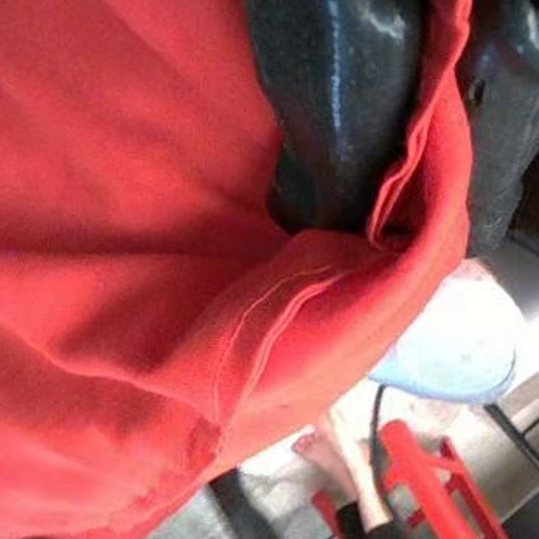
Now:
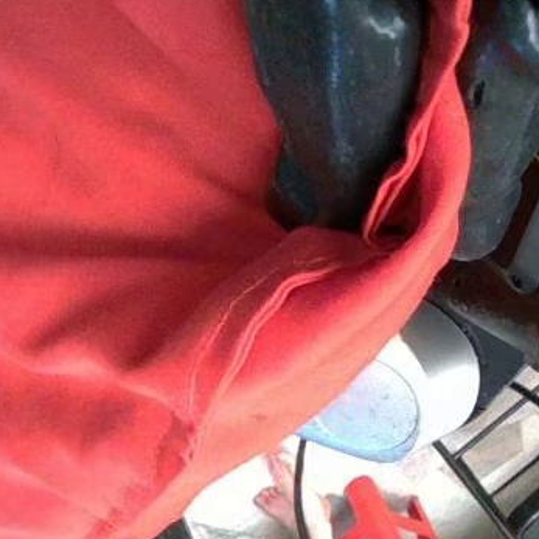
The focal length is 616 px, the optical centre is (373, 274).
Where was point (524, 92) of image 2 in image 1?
on the gripper
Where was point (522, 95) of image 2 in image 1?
on the gripper
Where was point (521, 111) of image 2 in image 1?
on the gripper
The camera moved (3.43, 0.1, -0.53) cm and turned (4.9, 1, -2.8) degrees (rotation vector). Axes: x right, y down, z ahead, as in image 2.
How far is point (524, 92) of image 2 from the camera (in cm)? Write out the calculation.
In image 1: it moves with the camera, so can't triangulate
Estimated depth: about 6.2 cm
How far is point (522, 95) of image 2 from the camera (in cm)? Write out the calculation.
In image 1: it moves with the camera, so can't triangulate
Estimated depth: about 6.2 cm
